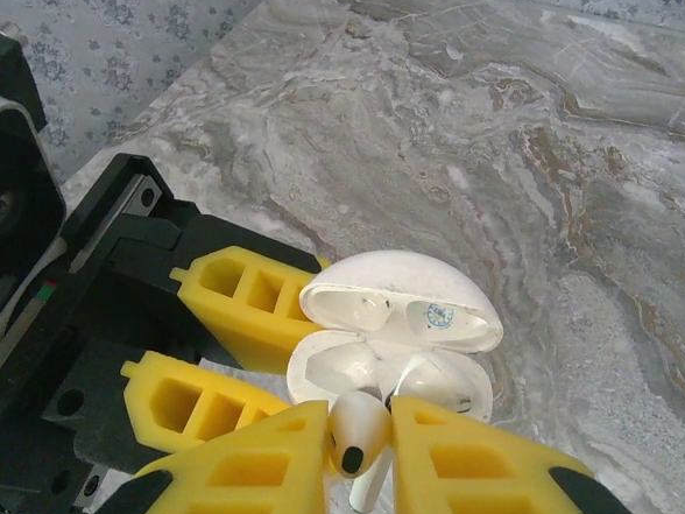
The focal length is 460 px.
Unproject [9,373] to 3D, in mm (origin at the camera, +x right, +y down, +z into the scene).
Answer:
(-76, 27, 106)

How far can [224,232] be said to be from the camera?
0.13 m

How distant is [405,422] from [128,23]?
0.70 meters

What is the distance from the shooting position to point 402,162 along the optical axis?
45.9 cm

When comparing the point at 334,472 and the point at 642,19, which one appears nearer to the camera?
the point at 334,472

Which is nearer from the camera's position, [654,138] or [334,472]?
[334,472]

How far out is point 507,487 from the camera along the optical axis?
0.06 m

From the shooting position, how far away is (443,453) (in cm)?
7.1

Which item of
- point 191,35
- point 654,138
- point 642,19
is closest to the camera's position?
point 654,138

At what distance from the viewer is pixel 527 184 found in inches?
16.05

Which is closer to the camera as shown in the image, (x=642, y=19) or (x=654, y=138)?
(x=654, y=138)

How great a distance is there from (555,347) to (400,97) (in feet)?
1.03

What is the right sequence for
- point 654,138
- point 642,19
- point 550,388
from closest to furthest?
point 550,388, point 654,138, point 642,19

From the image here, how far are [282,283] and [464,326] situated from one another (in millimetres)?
51

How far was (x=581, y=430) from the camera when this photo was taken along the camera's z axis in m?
0.30

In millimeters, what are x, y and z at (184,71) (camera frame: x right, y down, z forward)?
(-243, -286, 701)

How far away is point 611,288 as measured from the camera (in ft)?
1.13

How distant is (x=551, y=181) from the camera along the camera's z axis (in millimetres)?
403

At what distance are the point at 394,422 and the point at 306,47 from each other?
0.60m

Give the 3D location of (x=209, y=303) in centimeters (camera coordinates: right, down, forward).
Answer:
(-3.4, 1.2, 11.9)

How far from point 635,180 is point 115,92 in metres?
0.65

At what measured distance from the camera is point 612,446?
29.5cm

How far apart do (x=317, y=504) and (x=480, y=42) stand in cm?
55.1
